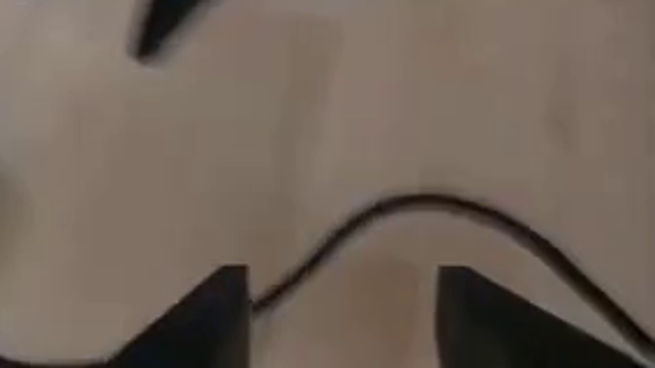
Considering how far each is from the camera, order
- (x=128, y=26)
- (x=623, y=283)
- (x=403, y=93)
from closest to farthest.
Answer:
(x=623, y=283), (x=403, y=93), (x=128, y=26)

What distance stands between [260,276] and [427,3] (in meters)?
0.128

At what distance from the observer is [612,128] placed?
0.258 meters

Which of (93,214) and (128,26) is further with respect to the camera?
(128,26)

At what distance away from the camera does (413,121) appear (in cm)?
26.8

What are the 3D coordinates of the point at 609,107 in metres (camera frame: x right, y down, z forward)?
(0.096, -0.026, 0.262)

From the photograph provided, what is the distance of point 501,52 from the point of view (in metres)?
0.279

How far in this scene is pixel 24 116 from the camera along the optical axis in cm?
29.0

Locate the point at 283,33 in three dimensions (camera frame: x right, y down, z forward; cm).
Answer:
(-1.8, -6.0, 29.6)

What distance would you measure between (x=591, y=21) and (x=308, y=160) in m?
0.117

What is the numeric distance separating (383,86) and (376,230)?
0.193 feet

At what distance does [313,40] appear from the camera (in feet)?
0.959

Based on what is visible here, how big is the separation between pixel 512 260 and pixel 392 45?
9.6 cm

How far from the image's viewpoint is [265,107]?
279mm

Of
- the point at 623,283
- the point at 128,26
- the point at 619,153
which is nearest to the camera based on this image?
the point at 623,283

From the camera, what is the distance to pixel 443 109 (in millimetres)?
269

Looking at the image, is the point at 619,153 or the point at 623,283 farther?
the point at 619,153

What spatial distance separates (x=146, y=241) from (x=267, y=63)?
0.276ft

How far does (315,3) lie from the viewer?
0.990ft

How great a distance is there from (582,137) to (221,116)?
127 millimetres

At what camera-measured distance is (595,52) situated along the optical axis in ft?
0.900

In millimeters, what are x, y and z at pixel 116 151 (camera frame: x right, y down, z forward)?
(-79, -12, 276)
